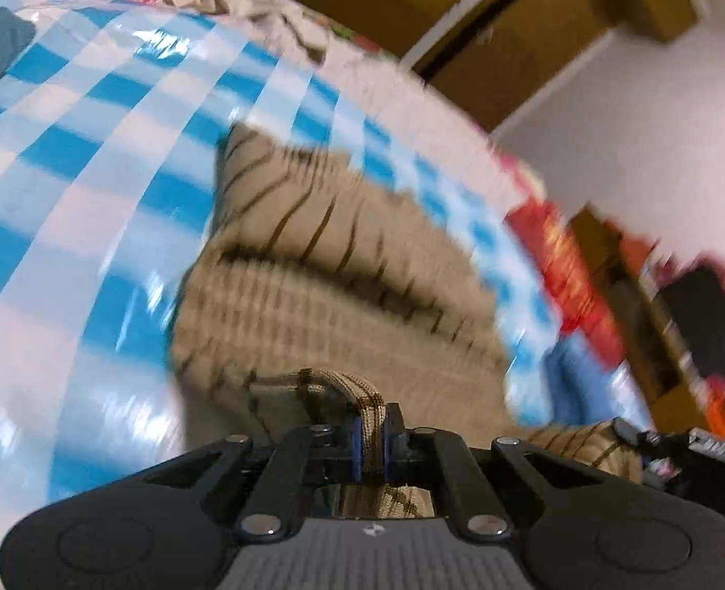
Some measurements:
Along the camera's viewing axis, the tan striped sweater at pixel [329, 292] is 30.0 centimetres out.
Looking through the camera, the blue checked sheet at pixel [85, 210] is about 20.3 centimetres away.
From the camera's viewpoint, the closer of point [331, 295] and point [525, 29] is point [331, 295].
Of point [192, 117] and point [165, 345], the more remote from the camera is point [192, 117].
